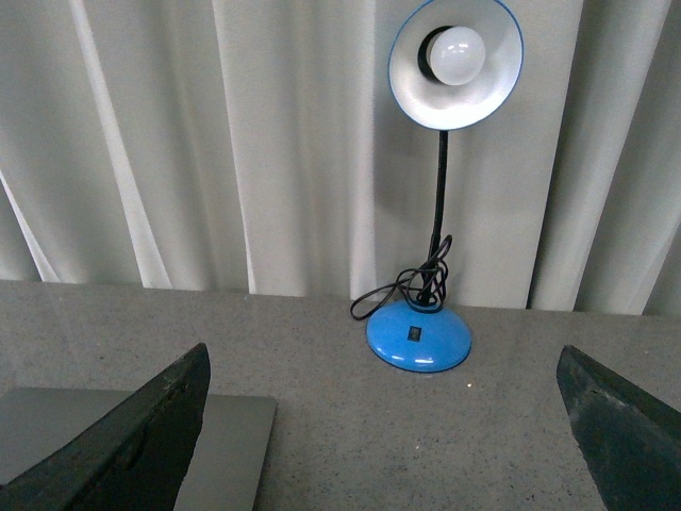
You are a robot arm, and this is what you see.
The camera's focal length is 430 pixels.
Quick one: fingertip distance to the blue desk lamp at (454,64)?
The blue desk lamp at (454,64) is 345 mm away.
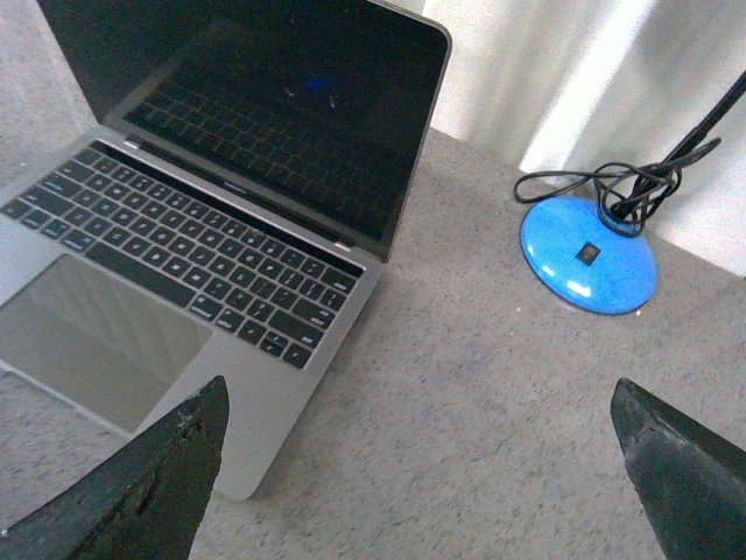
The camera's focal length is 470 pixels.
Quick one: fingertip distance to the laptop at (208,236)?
The laptop at (208,236) is 318 mm away.
